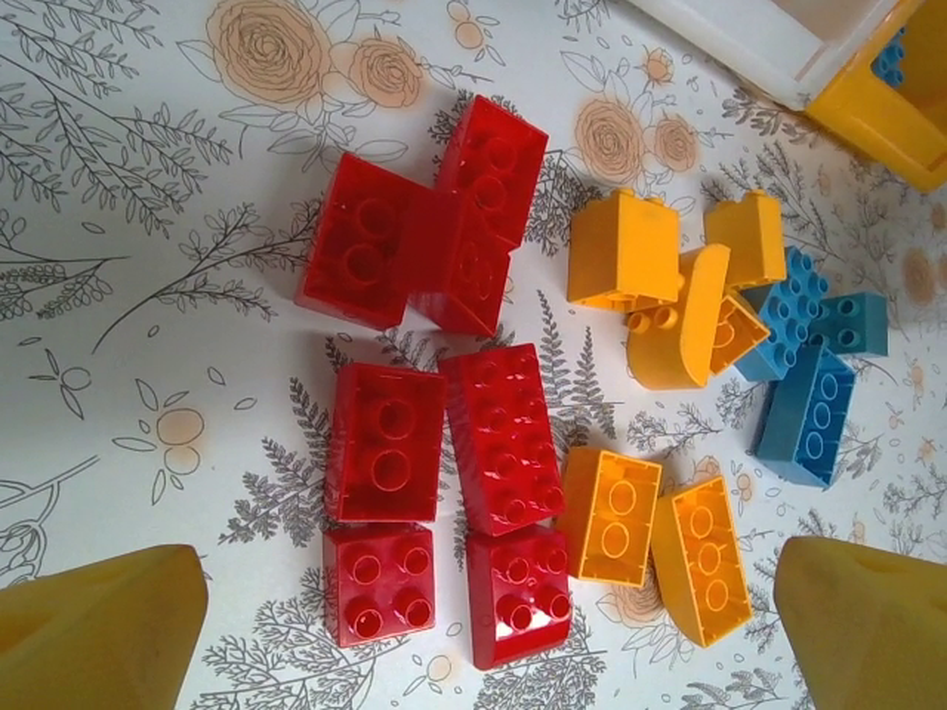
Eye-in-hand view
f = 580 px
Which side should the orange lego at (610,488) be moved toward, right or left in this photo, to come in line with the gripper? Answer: left
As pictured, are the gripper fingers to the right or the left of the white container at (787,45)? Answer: left
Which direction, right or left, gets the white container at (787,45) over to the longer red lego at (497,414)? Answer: left
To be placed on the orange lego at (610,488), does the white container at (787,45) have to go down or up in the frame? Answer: down
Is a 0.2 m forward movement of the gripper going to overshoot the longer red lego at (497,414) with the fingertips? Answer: yes
